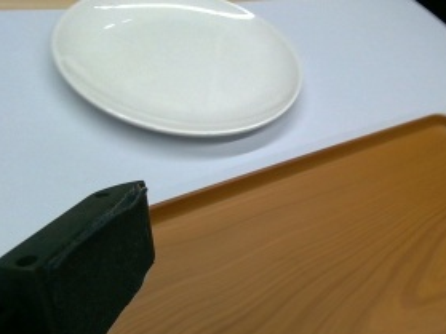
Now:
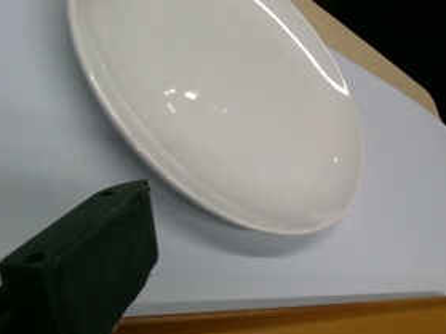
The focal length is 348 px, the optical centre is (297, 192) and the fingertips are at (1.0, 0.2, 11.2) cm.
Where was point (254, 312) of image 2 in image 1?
[258, 171]
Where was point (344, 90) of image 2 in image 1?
[248, 15]
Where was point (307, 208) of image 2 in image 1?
[274, 100]
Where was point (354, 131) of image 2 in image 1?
[275, 37]
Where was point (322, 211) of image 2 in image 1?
[285, 97]
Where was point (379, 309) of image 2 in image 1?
[360, 144]
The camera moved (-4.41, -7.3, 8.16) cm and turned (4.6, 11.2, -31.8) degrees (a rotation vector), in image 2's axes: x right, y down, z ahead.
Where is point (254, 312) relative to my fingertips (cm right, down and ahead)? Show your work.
In image 1: (258, 171)
Lens distortion: small
Corrected for the turn = (258, 171) rotated by (-4.6, -11.2, 31.8) degrees = (201, 160)
Shift in y = 160 - 312 = -152 px
Pixels from centre = 160 - 192 = -32 px
Depth = (focal length * move down - pixels from centre * move ahead) / shift = (348 * (-7.3) - (-32) * 8.16) / (-152) = (-2540.4 - (-261.12)) / (-152) = -2279.28 / (-152) = 15.0 cm
Right of the camera = (x - centre x) * depth / focal length = (254 - 297) * 15.0 / 348 = -1.9 cm
Down from the camera = (y - centre y) * depth / focal length = (312 - 192) * 15.0 / 348 = 5.2 cm
Offset = (right, down, depth) - fingertips = (-1.9, 5.2, 15.0) - (1.0, 0.2, 11.2) = (-2.9, 5.0, 3.8) cm
Is that point where the fingertips would close? no
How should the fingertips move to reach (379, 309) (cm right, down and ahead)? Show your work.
In image 1: (360, 144)
Lens distortion: small
Corrected for the turn = (360, 144) rotated by (-4.6, -11.2, 31.8) degrees = (302, 193)
Shift in y = 193 - 309 = -116 px
Pixels from centre = 193 - 192 = 1 px
Depth = (focal length * move down - pixels from centre * move ahead) / shift = (348 * (-7.3) - 1 * 8.16) / (-116) = (-2540.4 - 8.16) / (-116) = -2548.56 / (-116) = 22.0 cm
Right of the camera = (x - centre x) * depth / focal length = (379 - 297) * 22.0 / 348 = 5.2 cm
Down from the camera = (y - centre y) * depth / focal length = (309 - 192) * 22.0 / 348 = 7.4 cm
Offset = (right, down, depth) - fingertips = (5.2, 7.4, 22.0) - (1.0, 0.2, 11.2) = (4.2, 7.2, 10.8) cm
Is that point where the fingertips would close? no
